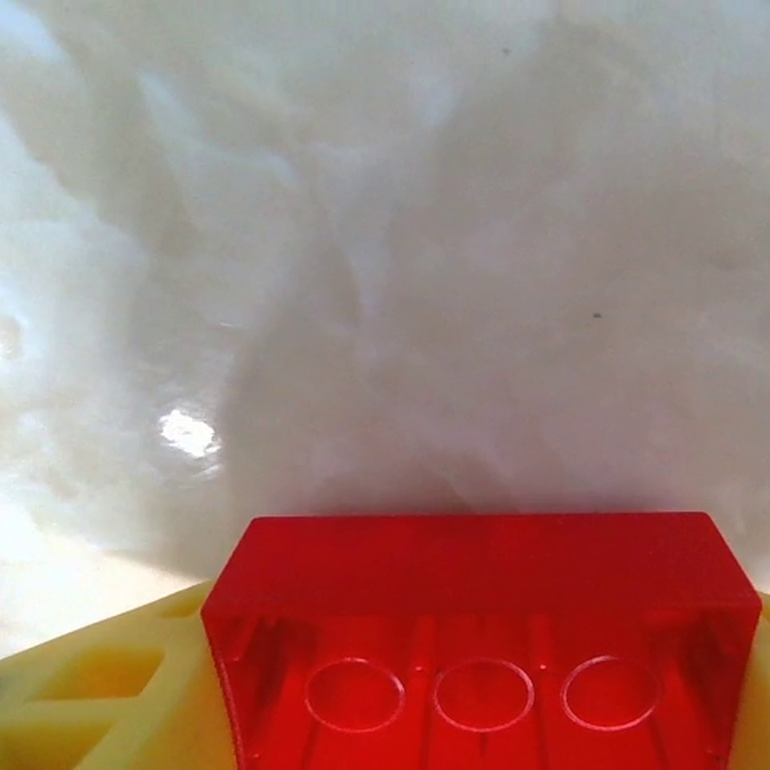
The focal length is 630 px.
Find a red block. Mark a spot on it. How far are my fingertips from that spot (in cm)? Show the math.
Where the fingertips would meet: at (482, 620), depth ≈ 9.4 cm
Red block: at (408, 642), depth ≈ 7.5 cm
Ahead = object depth - fingertip depth = 7.5 - 9.4 = -1.9 cm
Right of the fingertips ≈ -0.9 cm
Down from the fingertips ≈ -0.4 cm
Straight-line distance = √(ahead² + right² + down²) = √((-1.9)² + (-0.9)² + (-0.4)²) = 2.1 cm
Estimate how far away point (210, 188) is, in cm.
7.9
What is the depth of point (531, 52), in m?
0.07
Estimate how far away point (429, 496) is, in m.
0.10
